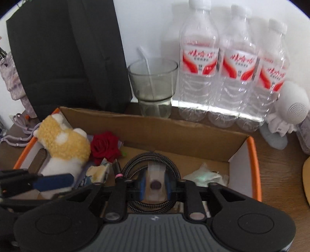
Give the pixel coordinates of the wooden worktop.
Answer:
(280, 174)

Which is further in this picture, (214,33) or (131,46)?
(131,46)

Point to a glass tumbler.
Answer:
[153, 87]

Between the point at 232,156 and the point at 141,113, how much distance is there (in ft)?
0.62

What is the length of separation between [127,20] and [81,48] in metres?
0.12

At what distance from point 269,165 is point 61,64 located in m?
0.40

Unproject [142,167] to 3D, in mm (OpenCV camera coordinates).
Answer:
(-19, 40, 208)

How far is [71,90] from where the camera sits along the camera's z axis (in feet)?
0.68

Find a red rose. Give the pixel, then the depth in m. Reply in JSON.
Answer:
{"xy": [105, 146], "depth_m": 0.212}

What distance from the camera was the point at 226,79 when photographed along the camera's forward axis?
189mm

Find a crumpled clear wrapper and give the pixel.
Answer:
[205, 176]

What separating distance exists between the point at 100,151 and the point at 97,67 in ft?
0.42

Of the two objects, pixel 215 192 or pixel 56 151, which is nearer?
pixel 215 192

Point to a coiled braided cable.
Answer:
(149, 165)

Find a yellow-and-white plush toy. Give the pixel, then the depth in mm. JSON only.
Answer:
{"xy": [62, 143], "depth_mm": 169}

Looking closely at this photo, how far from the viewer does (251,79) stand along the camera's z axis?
177 millimetres

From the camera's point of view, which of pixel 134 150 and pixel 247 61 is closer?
pixel 247 61

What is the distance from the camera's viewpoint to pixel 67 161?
0.17 meters

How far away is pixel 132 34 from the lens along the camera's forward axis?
214 millimetres

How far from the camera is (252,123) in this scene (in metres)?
0.25

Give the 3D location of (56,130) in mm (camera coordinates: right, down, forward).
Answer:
(-146, -13, 176)

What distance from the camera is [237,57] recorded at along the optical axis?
0.514 ft

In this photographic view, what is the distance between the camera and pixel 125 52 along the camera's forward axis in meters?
0.25
